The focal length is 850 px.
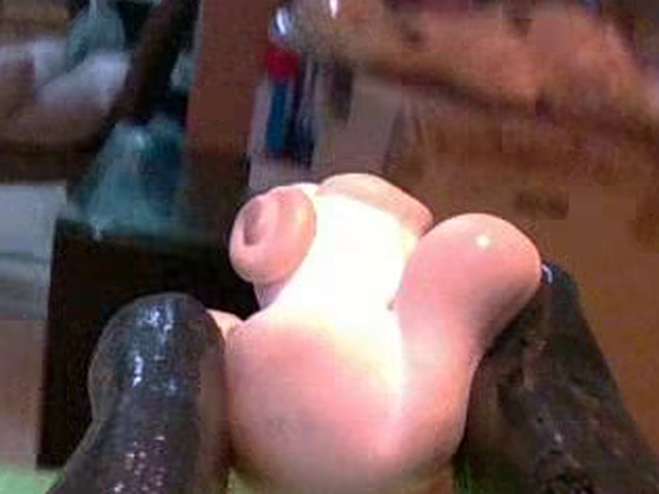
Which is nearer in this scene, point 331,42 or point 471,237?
point 471,237

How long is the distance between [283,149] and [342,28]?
53.5 centimetres

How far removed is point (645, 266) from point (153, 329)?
0.480m

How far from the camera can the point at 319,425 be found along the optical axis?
8.3 cm

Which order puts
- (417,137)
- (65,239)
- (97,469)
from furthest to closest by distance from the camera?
(65,239)
(417,137)
(97,469)

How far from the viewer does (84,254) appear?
0.891 metres

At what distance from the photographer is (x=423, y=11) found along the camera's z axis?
61.9 cm

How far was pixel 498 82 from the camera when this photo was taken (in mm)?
583

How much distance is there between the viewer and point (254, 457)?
0.286 ft

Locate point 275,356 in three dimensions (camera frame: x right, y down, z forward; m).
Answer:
(-0.006, 0.012, 0.089)

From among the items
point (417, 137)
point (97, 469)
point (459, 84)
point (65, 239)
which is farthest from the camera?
point (65, 239)

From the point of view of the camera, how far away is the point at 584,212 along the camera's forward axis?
50.4cm

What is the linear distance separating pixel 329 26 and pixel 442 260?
62.9 centimetres

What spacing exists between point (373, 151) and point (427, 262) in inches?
18.49

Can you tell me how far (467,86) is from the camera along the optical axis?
0.602 meters

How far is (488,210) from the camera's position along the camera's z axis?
0.498 metres

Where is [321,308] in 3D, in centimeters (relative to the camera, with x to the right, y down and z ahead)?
(-0.1, 0.7, 9.2)

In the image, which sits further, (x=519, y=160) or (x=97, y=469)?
(x=519, y=160)

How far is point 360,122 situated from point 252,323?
521 millimetres

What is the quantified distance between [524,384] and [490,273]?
0.012 meters

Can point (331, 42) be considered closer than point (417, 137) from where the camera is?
No

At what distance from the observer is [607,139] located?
0.506 metres

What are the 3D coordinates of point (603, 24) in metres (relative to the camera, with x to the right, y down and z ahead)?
(0.171, -0.138, 0.547)
